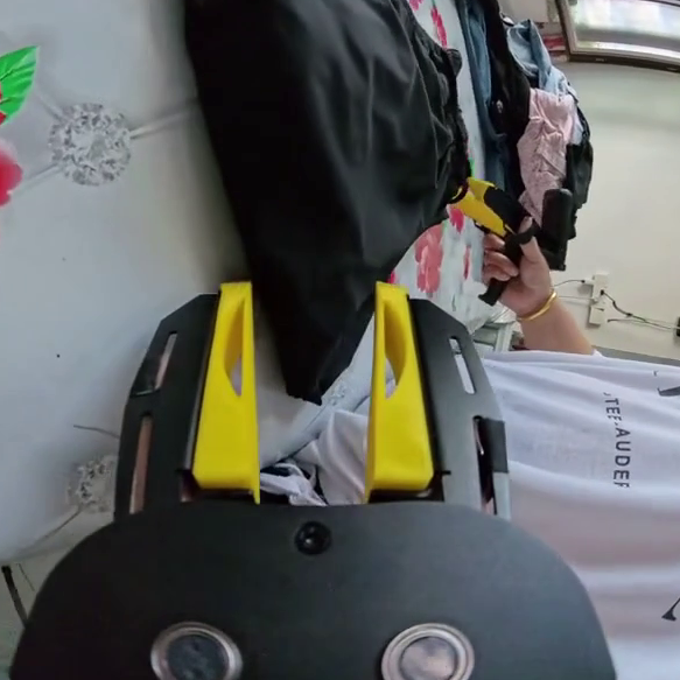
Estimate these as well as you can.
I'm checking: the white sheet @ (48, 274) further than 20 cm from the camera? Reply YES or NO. NO
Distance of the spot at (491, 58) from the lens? 0.514 m, roughly.
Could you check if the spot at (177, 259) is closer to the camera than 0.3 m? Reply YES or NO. YES
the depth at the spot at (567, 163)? The spot at (567, 163) sits about 0.679 m away.
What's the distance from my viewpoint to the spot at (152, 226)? It's 0.109 m away.
